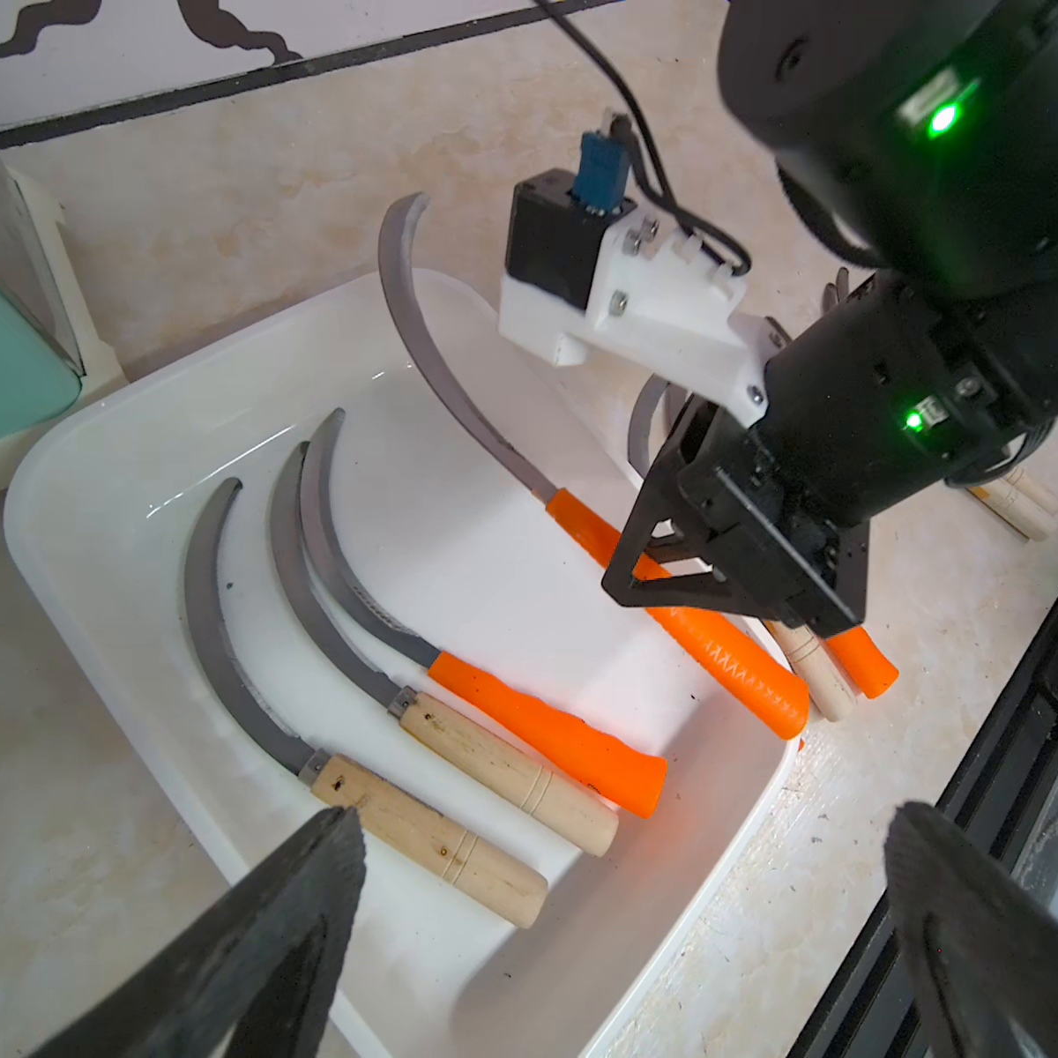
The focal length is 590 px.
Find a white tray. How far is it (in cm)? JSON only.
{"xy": [456, 982], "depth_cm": 29.2}
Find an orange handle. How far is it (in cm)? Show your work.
Location: (621, 773)
Edge pixels: (432, 664), (661, 792)
Span in pixels = √((661 - 432)² + (792 - 664)²) = 262 px
Real span ≈ 14.5 cm
Distance = focal length × real span / span in pixels = 590 × 14.5 / 262 = 32.7 cm
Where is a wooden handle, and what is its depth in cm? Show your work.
Location: (397, 817)
Edge pixels: (323, 772), (541, 908)
Span in pixels = √((541 - 323)² + (908 - 772)²) = 257 px
Real span ≈ 12.5 cm
Distance = focal length × real span / span in pixels = 590 × 12.5 / 257 = 28.7 cm
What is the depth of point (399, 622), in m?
0.343
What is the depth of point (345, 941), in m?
0.094
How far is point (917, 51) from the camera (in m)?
0.085
